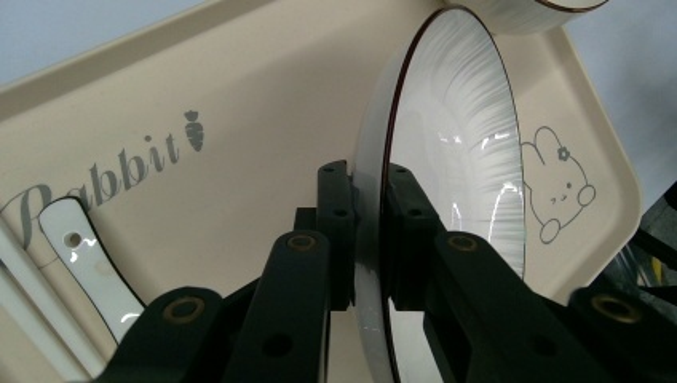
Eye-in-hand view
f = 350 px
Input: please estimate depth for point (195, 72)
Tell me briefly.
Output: It's roughly 17.0 cm from the lens.
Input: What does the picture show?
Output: A black gripper holds a white dish with a dark brown rim above a cream tray decorated with a rabbit drawing.
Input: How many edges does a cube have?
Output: A cube has 12 edges.
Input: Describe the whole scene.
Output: A black two-fingered gripper grasps a white dish by its edge over a cream tray on a pale surface. The tray has the word "Rabbit", a small carrot and a rabbit drawing printed in grey. A white handle with a hole and two white sticks lie at the left, and part of another white dish is visible at the top.
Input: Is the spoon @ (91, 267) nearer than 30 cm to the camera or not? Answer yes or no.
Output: Yes.
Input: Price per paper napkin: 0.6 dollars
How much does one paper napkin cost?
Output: One paper napkin costs 0.6 dollars.
